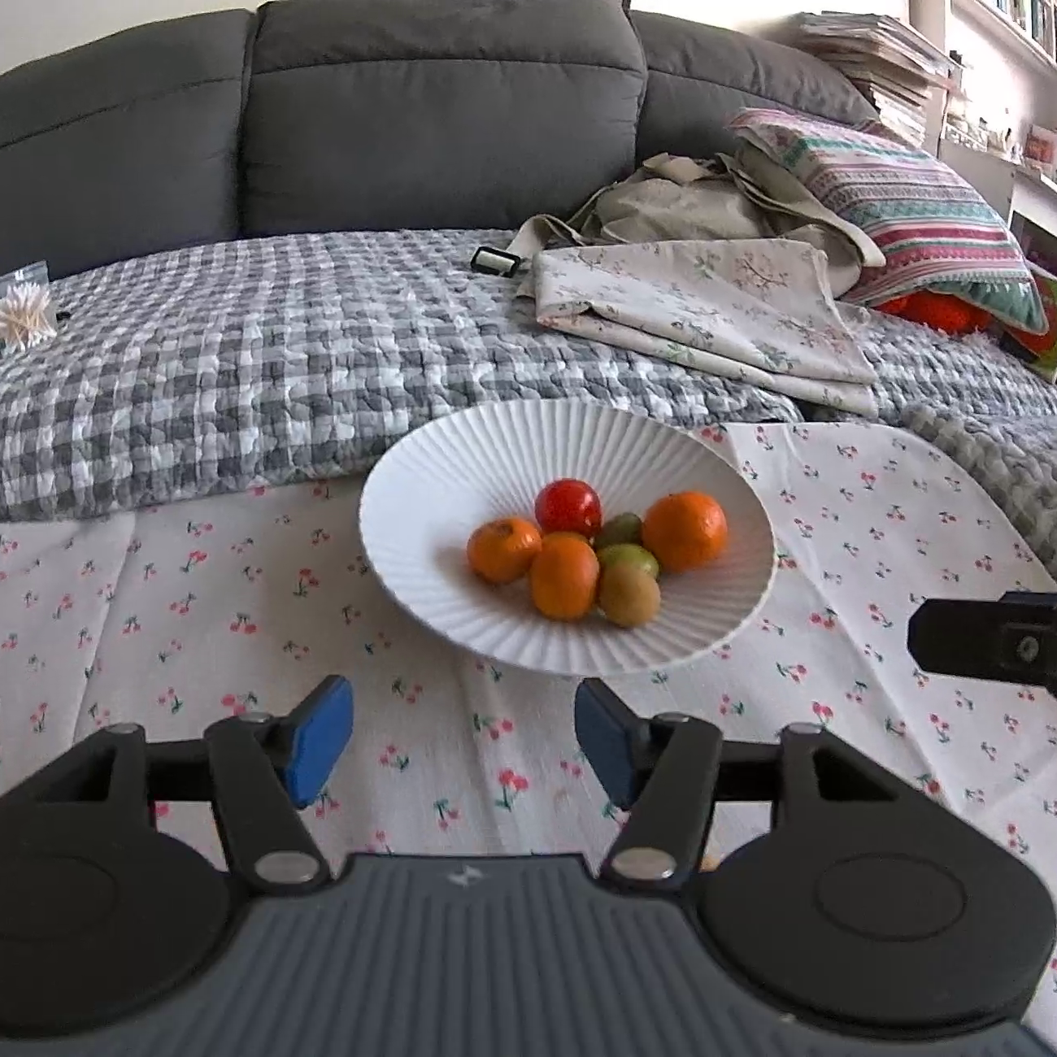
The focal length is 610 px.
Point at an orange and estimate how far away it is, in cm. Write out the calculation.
Pixel: (686, 533)
Edges: (672, 494), (695, 566)
Span in pixels = √((695 − 672)² + (566 − 494)²) = 76 px
Real span ≈ 3.6 cm
Distance from the camera = focal length × real span ÷ span in pixels = 610 × 3.6 ÷ 76 = 28.9 cm
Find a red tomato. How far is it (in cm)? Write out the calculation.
Pixel: (564, 504)
Edges: (535, 502), (601, 511)
Span in pixels = √((601 − 535)² + (511 − 502)²) = 67 px
Real span ≈ 3.5 cm
Distance from the camera = focal length × real span ÷ span in pixels = 610 × 3.5 ÷ 67 = 31.9 cm
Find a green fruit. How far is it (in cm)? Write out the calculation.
Pixel: (628, 592)
Edges: (628, 561), (628, 627)
Span in pixels = 627 − 561 = 66 px
Real span ≈ 2.9 cm
Distance from the camera = focal length × real span ÷ span in pixels = 610 × 2.9 ÷ 66 = 26.8 cm
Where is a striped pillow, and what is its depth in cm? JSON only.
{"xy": [935, 229], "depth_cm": 45.3}
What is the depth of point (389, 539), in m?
0.288
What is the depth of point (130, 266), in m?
0.641
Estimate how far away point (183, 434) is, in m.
0.356
